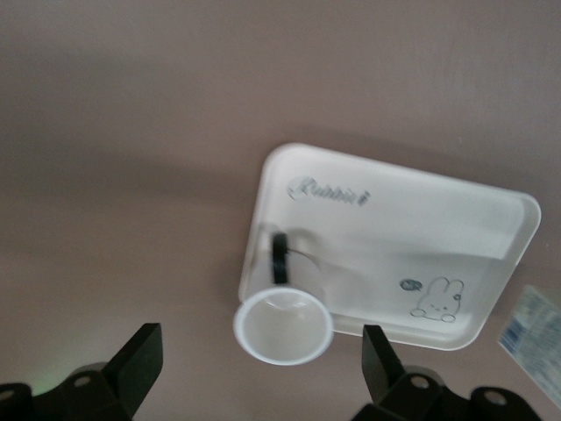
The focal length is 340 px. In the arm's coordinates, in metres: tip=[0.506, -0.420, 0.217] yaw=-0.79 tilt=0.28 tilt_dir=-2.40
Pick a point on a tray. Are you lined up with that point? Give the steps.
Tray: at (415, 250)
Spot straight below the gripper: (275, 197)
Error right in the picture ≈ 0.162 m
Error up in the picture ≈ -0.068 m
Picture right, in the arm's axes = (cos(yaw), sin(yaw)) = (cos(-0.79), sin(-0.79)) = (0.704, -0.710)
Picture up, in the arm's axes = (-sin(yaw), cos(yaw)) = (0.710, 0.704)
Move = error right × picture right + error up × picture up = 0.162 × (0.704, -0.710) + (-0.068) × (0.710, 0.704) = (0.066, -0.163) m
New position = tip + move = (0.506, -0.420) + (0.066, -0.163) = (0.572, -0.583) m
Length of the move = √(0.066² + (-0.163)²) = 0.176 m
Lined up (within 0.02 m)? 0.176 ≥ 0.02, so no
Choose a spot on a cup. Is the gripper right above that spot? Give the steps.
Cup: at (296, 317)
Spot straight below the gripper: (275, 197)
Error right in the picture ≈ 0.022 m
Error up in the picture ≈ -0.155 m
Picture right, in the arm's axes = (cos(yaw), sin(yaw)) = (cos(-0.79), sin(-0.79)) = (0.704, -0.710)
Picture up, in the arm's axes = (-sin(yaw), cos(yaw)) = (0.710, 0.704)
Move = error right × picture right + error up × picture up = 0.022 × (0.704, -0.710) + (-0.155) × (0.710, 0.704) = (-0.095, -0.125) m
New position = tip + move = (0.506, -0.420) + (-0.095, -0.125) = (0.411, -0.545) m
Length of the move = √((-0.095)² + (-0.125)²) = 0.157 m
Lined up (within 0.02 m)? 0.157 ≥ 0.02, so no
